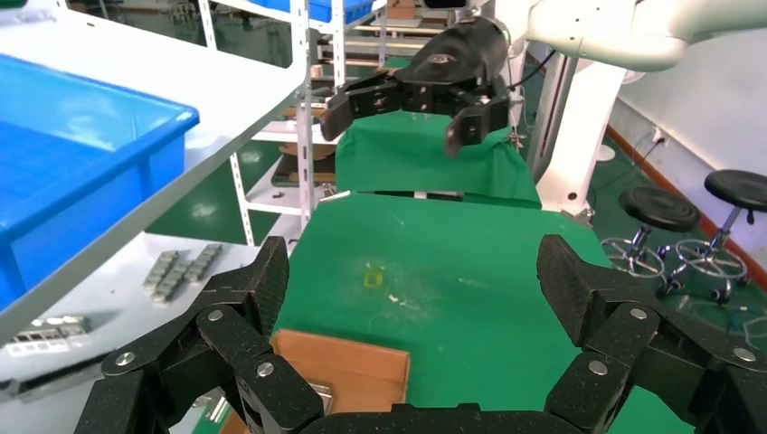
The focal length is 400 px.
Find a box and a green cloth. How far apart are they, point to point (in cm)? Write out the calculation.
Box: pixel (91, 135), depth: about 39.9 cm
Green cloth: pixel (392, 158), depth: about 136.0 cm
Difference across the image: about 35.3 cm
Depth difference = 136.0 - 39.9 = 96.1 cm
Straight-line distance = sqrt(difference across the image^2 + depth difference^2) = sqrt(35.3^2 + 96.1^2) = 102.4 cm
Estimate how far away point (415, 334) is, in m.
0.585
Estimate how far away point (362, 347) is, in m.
0.497
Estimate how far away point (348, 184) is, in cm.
143.3
